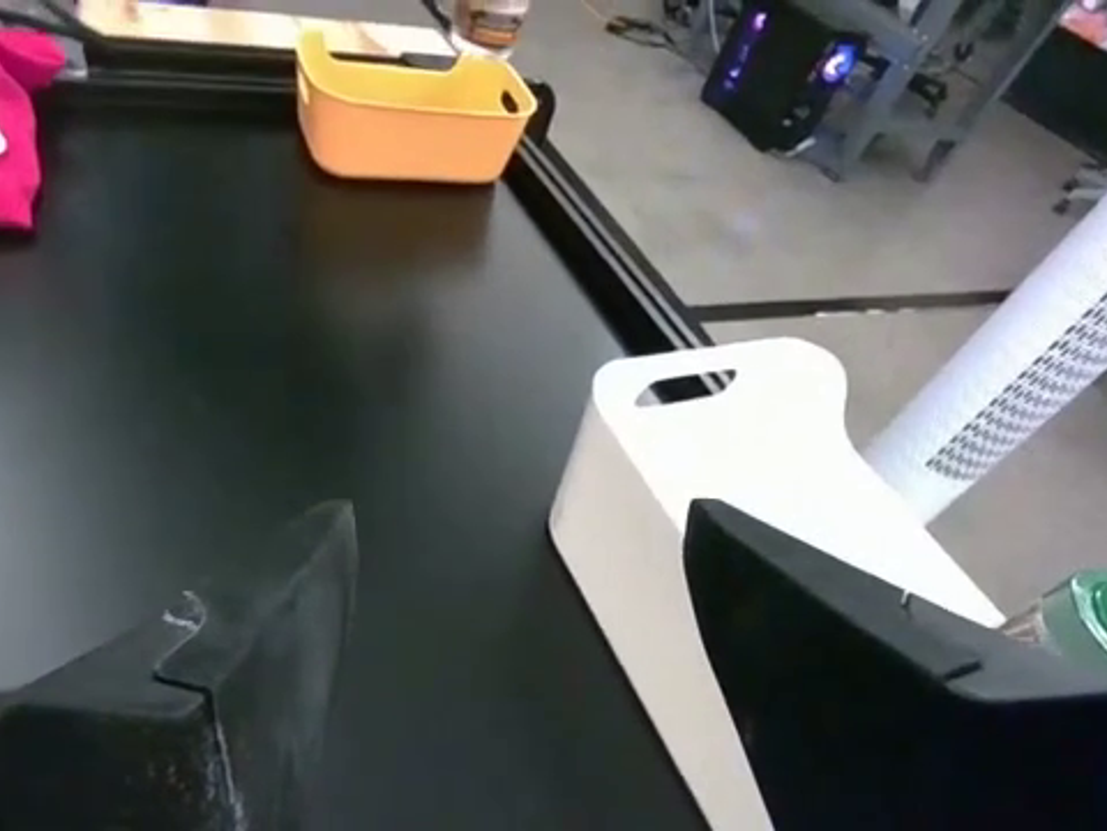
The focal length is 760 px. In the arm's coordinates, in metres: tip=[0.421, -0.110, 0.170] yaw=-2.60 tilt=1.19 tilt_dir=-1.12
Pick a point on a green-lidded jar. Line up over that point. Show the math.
Green-lidded jar: pixel (1103, 622)
Spot straight below the gripper: below the image
Gap right in the image ≈ 0.200 m
Gap up in the image ≈ 0.053 m
Image right, in the arm's axes = (cos(yaw), sin(yaw)) = (cos(-2.60), sin(-2.60)) = (-0.857, -0.516)
Image up, in the arm's axes = (-sin(yaw), cos(yaw)) = (0.516, -0.857)
Move = gap right × image right + gap up × image up = 0.200 × (-0.857, -0.516) + 0.053 × (0.516, -0.857) = (-0.144, -0.149) m
Target = tip + move = (0.421, -0.110) + (-0.144, -0.149) = (0.277, -0.259) m
Distance to move = √((-0.144)² + (-0.149)²) = 0.207 m
Already lined up (within 0.02 m)? 0.207 ≥ 0.02, so no
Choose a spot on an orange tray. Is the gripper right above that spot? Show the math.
Orange tray: pixel (420, 125)
Spot straight below the gripper: below the image
Gap right in the image ≈ -0.017 m
Gap up in the image ≈ 0.407 m
Image right, in the arm's axes = (cos(yaw), sin(yaw)) = (cos(-2.60), sin(-2.60)) = (-0.857, -0.516)
Image up, in the arm's axes = (-sin(yaw), cos(yaw)) = (0.516, -0.857)
Move = gap right × image right + gap up × image up = -0.017 × (-0.857, -0.516) + 0.407 × (0.516, -0.857) = (0.225, -0.340) m
Target = tip + move = (0.421, -0.110) + (0.225, -0.340) = (0.646, -0.450) m
Distance to move = √(0.225² + (-0.340)²) = 0.408 m
Lined up (within 0.02 m)? 0.408 ≥ 0.02, so no
